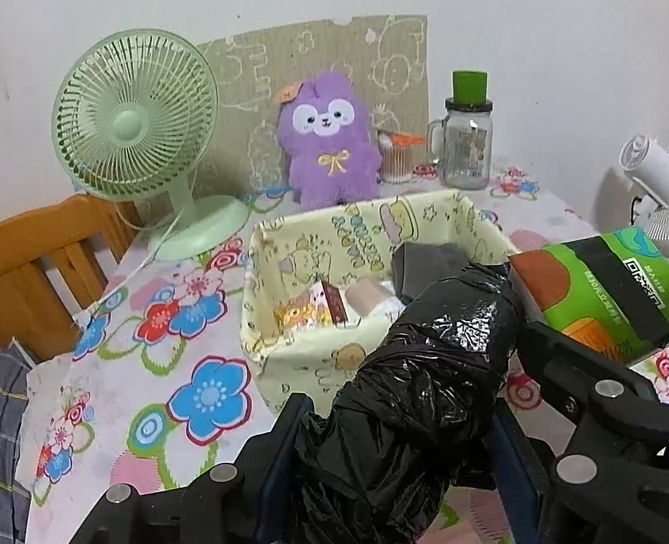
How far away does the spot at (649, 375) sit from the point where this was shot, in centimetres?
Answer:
23.1 cm
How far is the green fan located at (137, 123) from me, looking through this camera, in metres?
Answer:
0.355 m
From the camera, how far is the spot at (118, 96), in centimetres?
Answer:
33.5 cm
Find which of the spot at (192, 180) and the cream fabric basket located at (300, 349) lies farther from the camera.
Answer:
the spot at (192, 180)
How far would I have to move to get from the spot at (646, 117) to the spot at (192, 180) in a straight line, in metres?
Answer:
1.013 m
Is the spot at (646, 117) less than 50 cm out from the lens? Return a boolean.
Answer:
false
